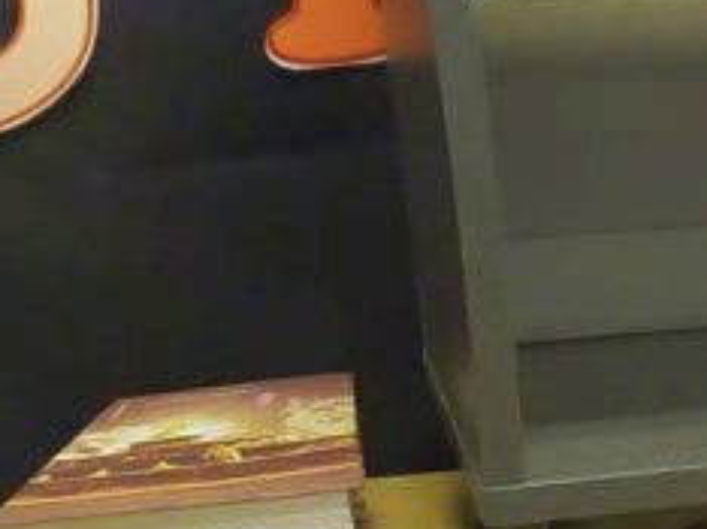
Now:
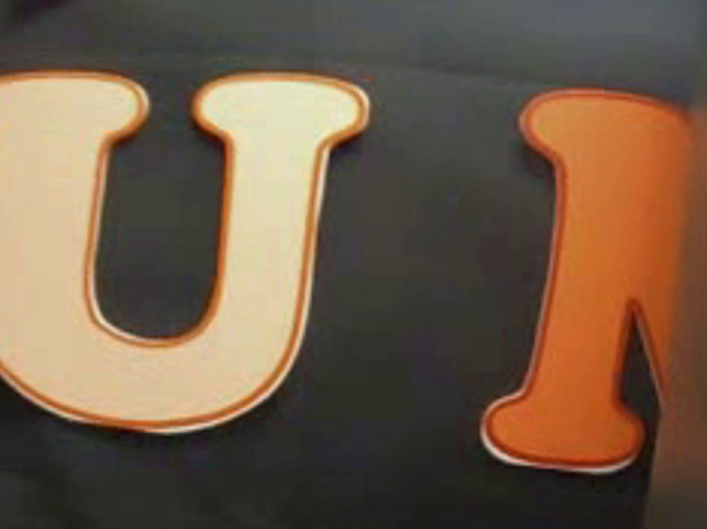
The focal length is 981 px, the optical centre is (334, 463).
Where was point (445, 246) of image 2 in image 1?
out of view
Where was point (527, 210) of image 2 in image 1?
out of view
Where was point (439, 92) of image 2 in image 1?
out of view
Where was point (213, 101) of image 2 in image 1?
out of view
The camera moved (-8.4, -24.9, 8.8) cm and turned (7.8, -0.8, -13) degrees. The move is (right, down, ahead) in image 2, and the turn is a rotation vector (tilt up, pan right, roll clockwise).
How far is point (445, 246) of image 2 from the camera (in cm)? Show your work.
Same point in image 1: out of view, so can't triangulate
Depth ≈ 72.2 cm
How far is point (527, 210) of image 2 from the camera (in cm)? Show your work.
Same point in image 1: out of view, so can't triangulate
Depth ≈ 70.8 cm
